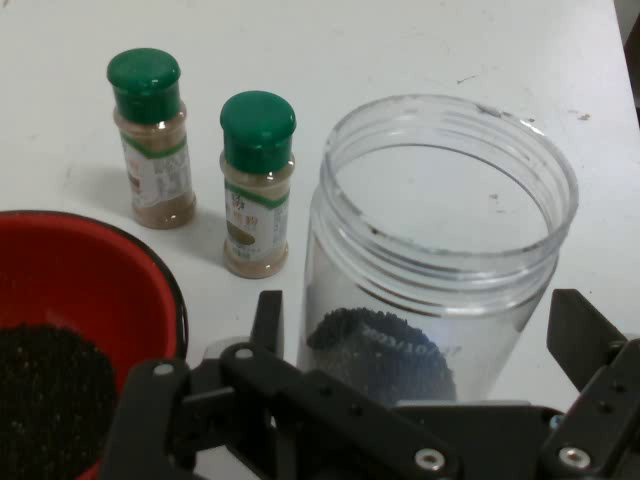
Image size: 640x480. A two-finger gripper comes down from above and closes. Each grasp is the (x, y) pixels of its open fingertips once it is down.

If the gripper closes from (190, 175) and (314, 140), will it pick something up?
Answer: Yes

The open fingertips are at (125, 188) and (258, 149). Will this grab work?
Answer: No

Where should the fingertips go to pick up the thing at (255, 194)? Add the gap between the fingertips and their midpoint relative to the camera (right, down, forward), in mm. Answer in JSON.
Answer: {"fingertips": [[197, 161], [316, 162]], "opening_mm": 60, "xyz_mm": [-32, -40, 309]}

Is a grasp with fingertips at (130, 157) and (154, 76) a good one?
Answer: Yes

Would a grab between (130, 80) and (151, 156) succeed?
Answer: Yes

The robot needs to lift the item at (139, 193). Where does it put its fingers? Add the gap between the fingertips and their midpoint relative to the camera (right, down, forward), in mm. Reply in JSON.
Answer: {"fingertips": [[93, 119], [205, 109]], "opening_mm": 59, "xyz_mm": [-93, -68, 332]}

